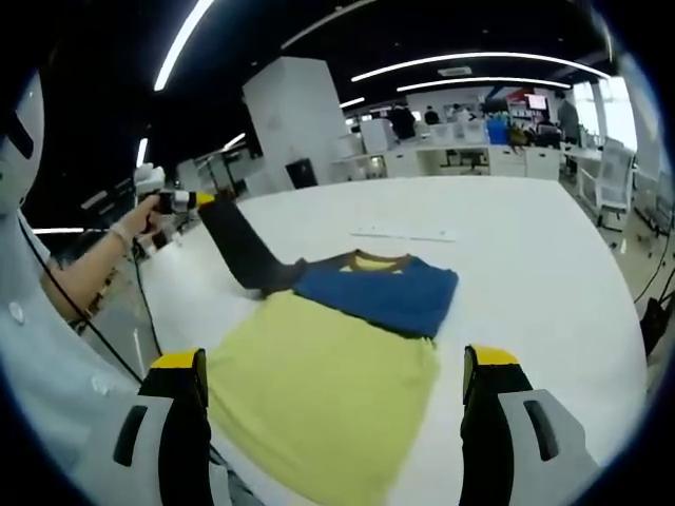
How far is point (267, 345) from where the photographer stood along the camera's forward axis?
34.2 centimetres

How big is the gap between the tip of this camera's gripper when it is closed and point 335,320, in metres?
0.232

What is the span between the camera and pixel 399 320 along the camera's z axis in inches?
12.09

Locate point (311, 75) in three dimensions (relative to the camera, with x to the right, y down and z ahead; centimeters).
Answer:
(-34.3, -277.3, 266.4)

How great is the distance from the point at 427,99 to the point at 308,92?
4.235 meters

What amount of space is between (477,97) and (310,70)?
15.271 ft

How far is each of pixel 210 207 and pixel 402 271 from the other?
0.421 metres

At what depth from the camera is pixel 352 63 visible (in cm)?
350.4

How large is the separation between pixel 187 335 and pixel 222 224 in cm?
27.4

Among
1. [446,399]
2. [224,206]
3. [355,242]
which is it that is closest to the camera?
[446,399]

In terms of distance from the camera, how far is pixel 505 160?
152.9cm

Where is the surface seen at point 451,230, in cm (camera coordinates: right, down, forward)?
(29.3, -5.6, 49.7)

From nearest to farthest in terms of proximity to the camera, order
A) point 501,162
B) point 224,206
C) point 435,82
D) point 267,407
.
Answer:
point 267,407, point 224,206, point 501,162, point 435,82

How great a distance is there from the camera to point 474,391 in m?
0.065

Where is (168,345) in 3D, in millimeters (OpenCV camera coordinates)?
(-397, 222, 393)

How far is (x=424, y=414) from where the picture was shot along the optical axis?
179 mm

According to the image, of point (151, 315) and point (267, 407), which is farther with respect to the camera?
point (151, 315)

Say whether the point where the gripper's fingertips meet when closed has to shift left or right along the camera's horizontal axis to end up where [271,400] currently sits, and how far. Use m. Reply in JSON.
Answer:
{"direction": "left", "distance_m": 0.095}

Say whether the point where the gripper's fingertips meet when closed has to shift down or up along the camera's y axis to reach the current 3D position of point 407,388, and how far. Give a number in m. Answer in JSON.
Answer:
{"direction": "down", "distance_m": 0.103}

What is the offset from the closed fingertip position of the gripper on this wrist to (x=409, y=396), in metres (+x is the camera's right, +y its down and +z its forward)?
(0.075, 0.109, 0.077)

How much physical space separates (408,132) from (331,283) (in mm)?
4548

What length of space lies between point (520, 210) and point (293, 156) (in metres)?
3.090

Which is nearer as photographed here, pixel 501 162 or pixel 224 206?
pixel 224 206

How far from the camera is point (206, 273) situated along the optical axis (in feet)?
2.285

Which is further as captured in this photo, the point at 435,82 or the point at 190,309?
the point at 435,82

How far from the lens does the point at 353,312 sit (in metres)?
0.355

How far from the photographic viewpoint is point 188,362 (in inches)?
3.16
